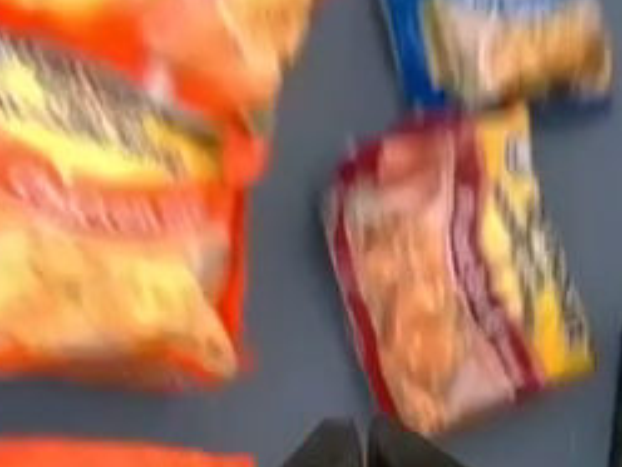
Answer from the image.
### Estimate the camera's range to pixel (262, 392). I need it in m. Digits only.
0.309

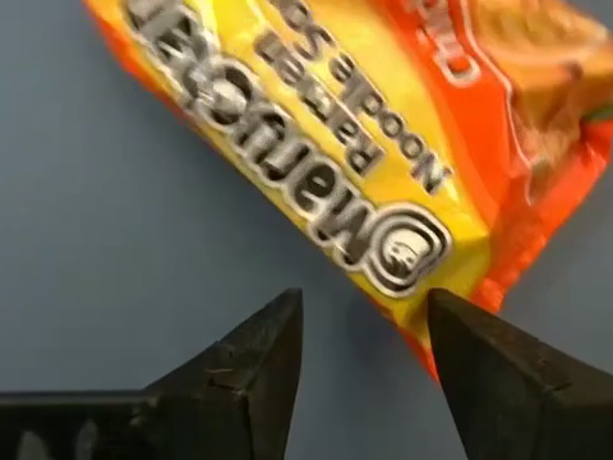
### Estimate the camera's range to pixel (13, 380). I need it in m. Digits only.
0.105

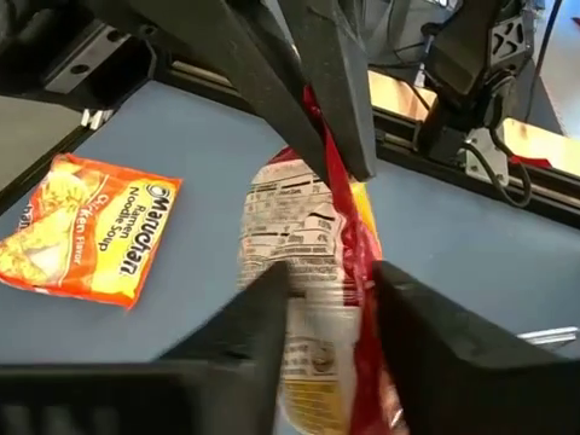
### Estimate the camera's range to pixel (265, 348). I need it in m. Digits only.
0.069

